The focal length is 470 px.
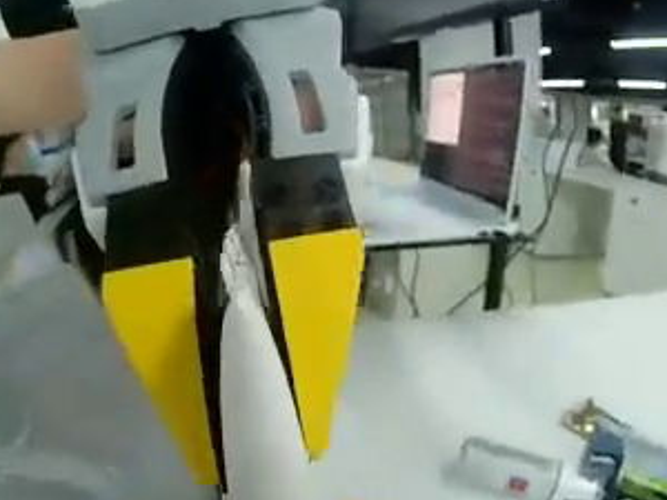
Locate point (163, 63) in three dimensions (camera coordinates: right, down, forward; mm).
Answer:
(-50, -58, 129)

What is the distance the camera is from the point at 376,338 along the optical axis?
0.604m

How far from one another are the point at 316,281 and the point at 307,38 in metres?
0.080

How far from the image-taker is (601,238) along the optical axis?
322.5cm

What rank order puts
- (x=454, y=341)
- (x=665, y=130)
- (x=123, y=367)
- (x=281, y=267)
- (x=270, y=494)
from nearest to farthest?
(x=270, y=494) → (x=281, y=267) → (x=123, y=367) → (x=454, y=341) → (x=665, y=130)

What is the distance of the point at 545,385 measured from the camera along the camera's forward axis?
1.586 ft

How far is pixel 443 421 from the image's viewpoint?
42.6cm

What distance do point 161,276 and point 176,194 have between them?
0.85 inches

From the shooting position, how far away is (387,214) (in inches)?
29.30

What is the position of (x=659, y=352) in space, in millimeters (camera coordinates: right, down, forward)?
(475, 128, 551)

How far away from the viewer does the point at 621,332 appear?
61.9 cm

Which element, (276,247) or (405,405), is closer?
(276,247)

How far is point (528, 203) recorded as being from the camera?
348.1 centimetres

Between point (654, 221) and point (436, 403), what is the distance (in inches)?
102.69

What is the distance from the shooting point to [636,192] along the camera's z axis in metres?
2.581

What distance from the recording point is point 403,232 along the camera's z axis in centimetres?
64.9

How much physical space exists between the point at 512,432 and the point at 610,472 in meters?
0.108

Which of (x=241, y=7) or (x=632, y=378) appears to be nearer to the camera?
(x=241, y=7)

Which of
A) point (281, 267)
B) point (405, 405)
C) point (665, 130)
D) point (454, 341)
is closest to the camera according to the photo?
point (281, 267)

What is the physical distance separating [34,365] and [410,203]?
66.9cm

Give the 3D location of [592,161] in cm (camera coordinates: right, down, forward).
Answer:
(233.3, -85.5, 374.5)

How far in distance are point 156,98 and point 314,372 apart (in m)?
0.087

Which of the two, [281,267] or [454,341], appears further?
[454,341]
